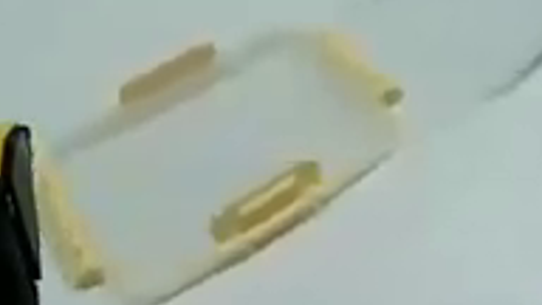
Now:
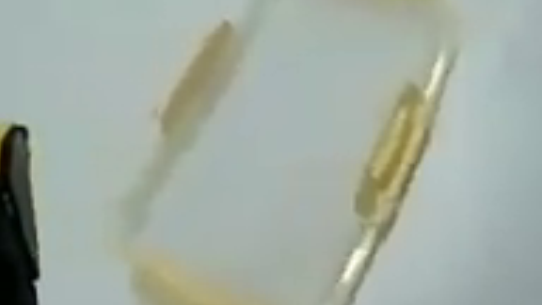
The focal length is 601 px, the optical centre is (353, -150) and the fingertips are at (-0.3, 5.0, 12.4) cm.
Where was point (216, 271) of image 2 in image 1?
[90, 217]
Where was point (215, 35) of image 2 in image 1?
[197, 50]
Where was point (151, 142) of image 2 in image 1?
[109, 105]
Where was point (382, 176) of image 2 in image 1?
[247, 217]
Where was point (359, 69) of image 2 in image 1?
[287, 133]
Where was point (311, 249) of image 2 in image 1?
[171, 243]
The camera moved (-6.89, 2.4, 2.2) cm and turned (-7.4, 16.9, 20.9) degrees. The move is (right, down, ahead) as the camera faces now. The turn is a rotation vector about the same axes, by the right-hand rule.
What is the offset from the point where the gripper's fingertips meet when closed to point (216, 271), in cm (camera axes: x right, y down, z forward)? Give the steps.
In image 1: (90, 217)
Lens distortion: significant, but it mostly cancels in the depth
Corrected for the turn = (90, 217) rotated by (7.4, -16.9, -20.9) degrees = (38, 268)
Shift in x = 38 − 216 = -178 px
Pixels from centre = 38 − 353 = -315 px
Depth = (focal length × move right − pixels from centre × move ahead) / shift = (601 × (-6.89) − (-315) × 2.2) / (-178) = (-4140.89 − (-693)) / (-178) = -3447.89 / (-178) = 19.4 cm
Right of the camera ≈ -5.5 cm
Down from the camera ≈ 17.0 cm
Offset = (right, down, depth) − fingertips = (-5.5, 17.0, 19.4) − (-0.3, 5.0, 12.4) = (-5.2, 12.0, 7.0) cm
Between the fingers? no
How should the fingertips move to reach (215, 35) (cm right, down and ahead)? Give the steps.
In image 1: (197, 50)
Lens distortion: significant, but it mostly cancels in the depth
Corrected for the turn = (197, 50) rotated by (7.4, -16.9, -20.9) degrees = (80, 63)
Shift in x = 80 − 215 = -135 px
Pixels from centre = 80 − 353 = -273 px
Depth = (focal length × move right − pixels from centre × move ahead) / shift = (601 × (-6.89) − (-273) × 2.2) / (-135) = (-4140.89 − (-600.6)) / (-135) = -3540.29 / (-135) = 26.2 cm
Right of the camera ≈ -6.3 cm
Down from the camera ≈ 8.5 cm
Offset = (right, down, depth) − fingertips = (-6.3, 8.5, 26.2) − (-0.3, 5.0, 12.4) = (-6.0, 3.5, 13.8) cm
Between the fingers? no
